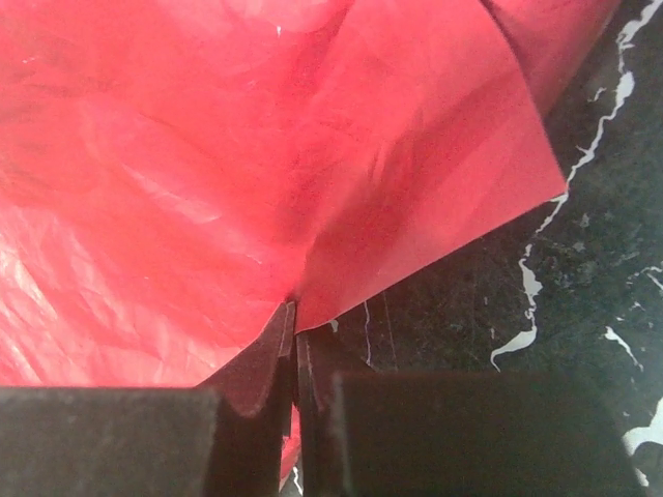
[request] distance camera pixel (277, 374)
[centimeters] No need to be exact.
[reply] 8 cm
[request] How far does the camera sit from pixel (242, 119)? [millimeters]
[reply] 132 mm
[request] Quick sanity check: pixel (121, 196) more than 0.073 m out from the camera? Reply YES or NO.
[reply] YES
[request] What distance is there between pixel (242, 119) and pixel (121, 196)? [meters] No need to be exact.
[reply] 0.07 m
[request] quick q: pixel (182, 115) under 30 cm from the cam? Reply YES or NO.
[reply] YES
